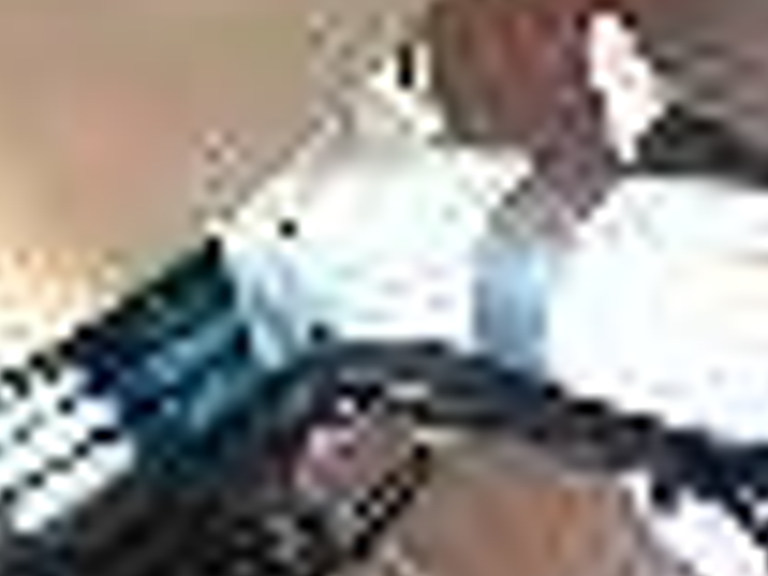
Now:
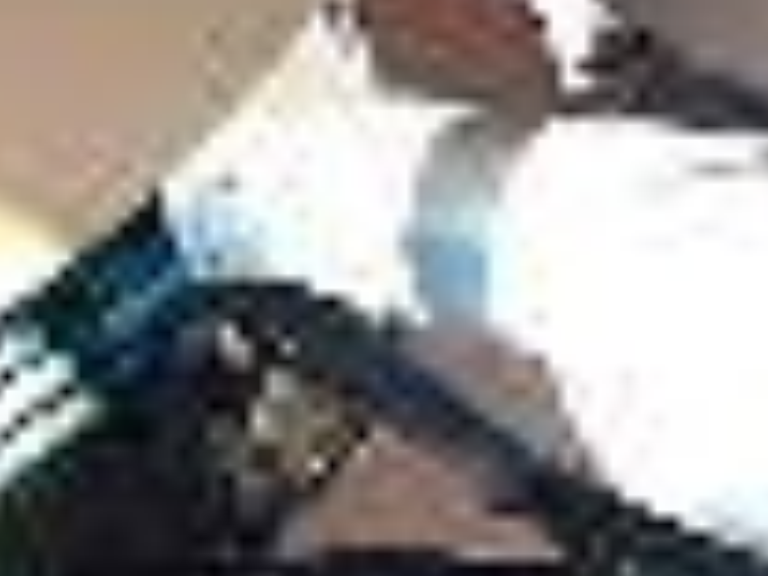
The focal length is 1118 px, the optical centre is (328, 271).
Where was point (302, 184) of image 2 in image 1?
[365, 232]
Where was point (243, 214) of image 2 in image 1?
[302, 261]
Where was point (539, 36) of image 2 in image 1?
[598, 114]
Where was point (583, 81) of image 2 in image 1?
[645, 152]
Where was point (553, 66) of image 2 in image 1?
[612, 145]
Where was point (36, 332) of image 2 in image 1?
[83, 371]
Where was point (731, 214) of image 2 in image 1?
out of view
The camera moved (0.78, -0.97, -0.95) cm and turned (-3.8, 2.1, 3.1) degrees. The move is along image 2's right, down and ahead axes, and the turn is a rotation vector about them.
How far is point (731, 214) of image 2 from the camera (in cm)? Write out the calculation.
Match in image 1: out of view, so can't triangulate
Depth by eye ≈ 33.0 cm
